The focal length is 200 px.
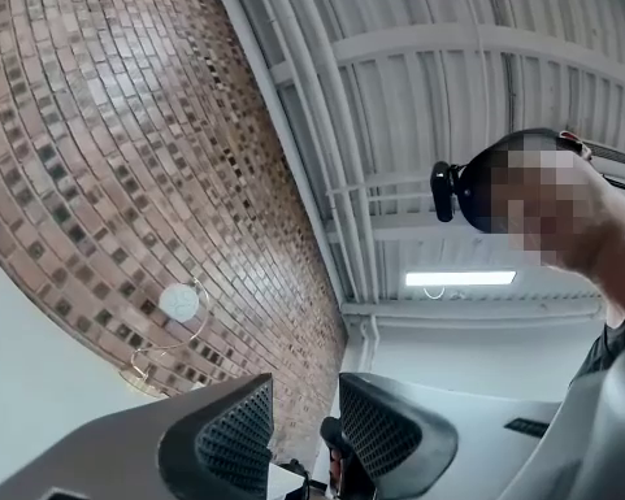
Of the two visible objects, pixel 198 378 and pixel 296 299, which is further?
pixel 296 299

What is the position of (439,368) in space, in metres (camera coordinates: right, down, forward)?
(1.902, 1.693, 2.275)

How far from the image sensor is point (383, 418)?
0.193 feet

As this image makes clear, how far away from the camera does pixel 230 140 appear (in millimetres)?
966

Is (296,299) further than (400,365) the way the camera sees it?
No

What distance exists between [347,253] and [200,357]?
1.809 m

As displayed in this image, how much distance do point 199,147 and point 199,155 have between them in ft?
0.132

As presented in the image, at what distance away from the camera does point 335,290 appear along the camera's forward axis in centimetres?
253.3

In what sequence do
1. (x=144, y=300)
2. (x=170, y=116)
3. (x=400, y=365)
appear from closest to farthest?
(x=144, y=300) < (x=170, y=116) < (x=400, y=365)

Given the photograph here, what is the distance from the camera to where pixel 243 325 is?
99.0 centimetres

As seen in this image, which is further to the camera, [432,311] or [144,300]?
[432,311]

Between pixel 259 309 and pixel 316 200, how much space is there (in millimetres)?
1626

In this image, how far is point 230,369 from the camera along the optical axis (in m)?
0.857

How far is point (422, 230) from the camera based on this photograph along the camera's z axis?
1990 millimetres

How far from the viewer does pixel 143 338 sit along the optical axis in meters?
0.509

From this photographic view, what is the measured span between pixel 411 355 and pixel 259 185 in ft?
9.960

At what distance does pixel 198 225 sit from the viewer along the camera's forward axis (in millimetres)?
781

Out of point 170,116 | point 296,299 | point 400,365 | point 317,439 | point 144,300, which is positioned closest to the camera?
point 144,300

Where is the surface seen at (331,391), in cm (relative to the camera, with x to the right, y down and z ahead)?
(29.3, 202.5, 237.1)

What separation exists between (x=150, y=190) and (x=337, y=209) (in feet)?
5.171

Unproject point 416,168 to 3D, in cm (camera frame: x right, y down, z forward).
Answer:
(104.1, -84.3, 180.3)

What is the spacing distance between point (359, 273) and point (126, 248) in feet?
7.222

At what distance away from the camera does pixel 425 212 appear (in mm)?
2085
